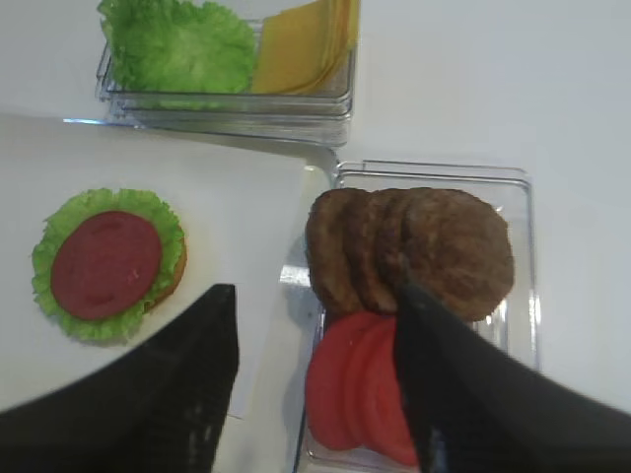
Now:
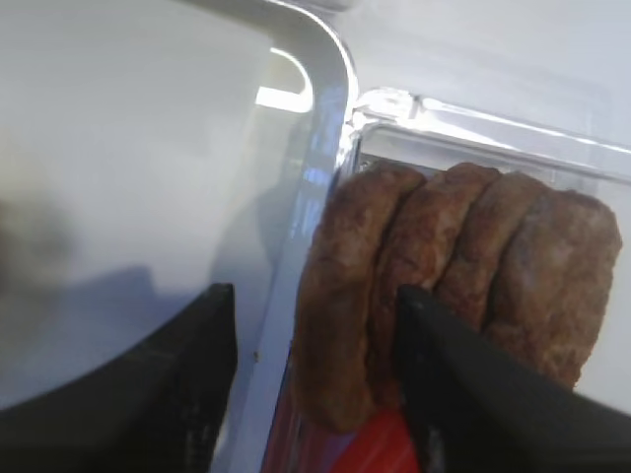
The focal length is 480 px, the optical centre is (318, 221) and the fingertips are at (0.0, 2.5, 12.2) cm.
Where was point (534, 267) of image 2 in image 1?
[415, 211]
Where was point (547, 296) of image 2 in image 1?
[425, 222]
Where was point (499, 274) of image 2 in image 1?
[403, 219]
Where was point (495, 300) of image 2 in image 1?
[402, 230]
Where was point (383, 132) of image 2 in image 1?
[350, 177]
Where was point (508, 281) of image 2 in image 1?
[405, 220]
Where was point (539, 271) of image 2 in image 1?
[418, 212]
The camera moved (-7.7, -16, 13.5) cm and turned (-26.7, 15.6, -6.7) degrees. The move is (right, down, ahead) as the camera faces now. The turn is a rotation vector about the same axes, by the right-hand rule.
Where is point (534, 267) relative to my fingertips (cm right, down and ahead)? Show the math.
In image 1: (415, 211)
Lens distortion: small
With the camera's turn undone = (415, 211) rotated by (26.7, -15.6, 6.7) degrees = (299, -26)
Shift in y = -26 - 267 = -293 px
Pixels from centre = -26 - 221 = -247 px
Depth = (focal length × move down - pixels from centre × move ahead) / shift = (480 × (-16) - (-247) × 13.5) / (-293) = (-7680 - (-3334.5)) / (-293) = -4345.5 / (-293) = 14.8 cm
Right of the camera = (x - centre x) × depth / focal length = (534 - 318) × 14.8 / 480 = 6.7 cm
Down from the camera = (y - centre y) × depth / focal length = (267 - 221) × 14.8 / 480 = 1.4 cm
From the fingertips = (right, down, depth) - fingertips = (6.7, 1.4, 14.8) - (0.0, 2.5, 12.2) = (6.7, -1.1, 2.6) cm
Would closing now pinch that exact spot? no
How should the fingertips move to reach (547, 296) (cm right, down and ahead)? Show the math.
In image 1: (425, 222)
Lens distortion: small
With the camera's turn undone = (425, 222) rotated by (26.7, -15.6, 6.7) degrees = (308, -11)
Shift in y = -11 - 296 = -307 px
Pixels from centre = -11 - 221 = -232 px
Depth = (focal length × move down - pixels from centre × move ahead) / shift = (480 × (-16) - (-232) × 13.5) / (-307) = (-7680 - (-3132)) / (-307) = -4548 / (-307) = 14.8 cm
Right of the camera = (x - centre x) × depth / focal length = (547 - 318) × 14.8 / 480 = 7.1 cm
Down from the camera = (y - centre y) × depth / focal length = (296 - 221) × 14.8 / 480 = 2.3 cm
From the fingertips = (right, down, depth) - fingertips = (7.1, 2.3, 14.8) - (0.0, 2.5, 12.2) = (7.1, -0.2, 2.6) cm
Would closing now pinch that exact spot? no
